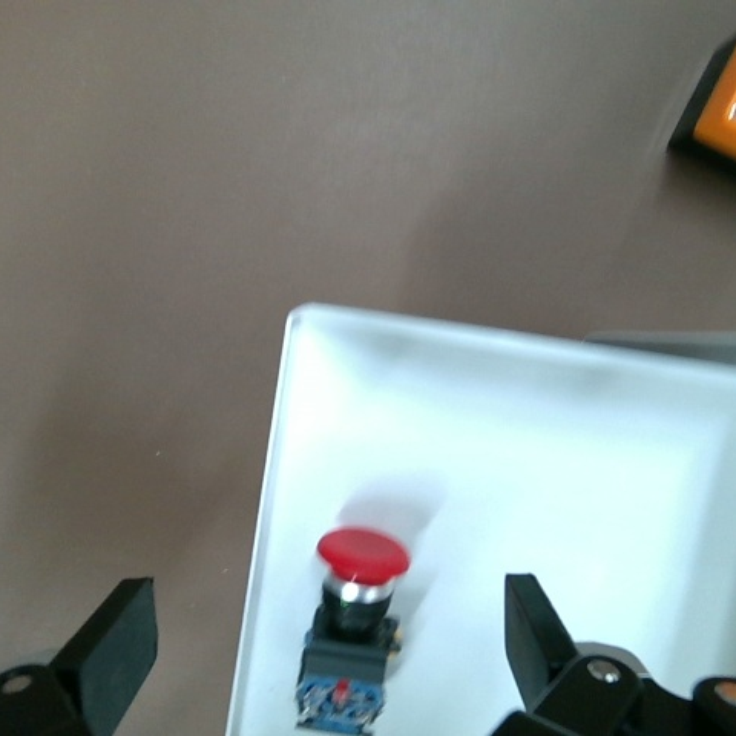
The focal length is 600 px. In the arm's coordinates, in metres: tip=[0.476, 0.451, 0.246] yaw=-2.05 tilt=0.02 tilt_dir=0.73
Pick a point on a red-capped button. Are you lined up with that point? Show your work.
Red-capped button: pixel (362, 555)
Going straight down, the gripper lands at: (346, 483)
Offset right in the picture ≈ 0.008 m
Offset up in the picture ≈ -0.023 m
Picture right, in the arm's axes = (cos(yaw), sin(yaw)) = (cos(-2.05), sin(-2.05)) = (-0.461, -0.887)
Picture up, in the arm's axes = (-sin(yaw), cos(yaw)) = (0.887, -0.461)
Move = offset right × picture right + offset up × picture up = 0.008 × (-0.461, -0.887) + (-0.023) × (0.887, -0.461) = (-0.024, 0.004) m
Target = tip + move = (0.476, 0.451) + (-0.024, 0.004) = (0.452, 0.455) m
Distance to move = √((-0.024)² + 0.004²) = 0.024 m
Lined up (within 0.02 m)? 0.024 ≥ 0.02, so no
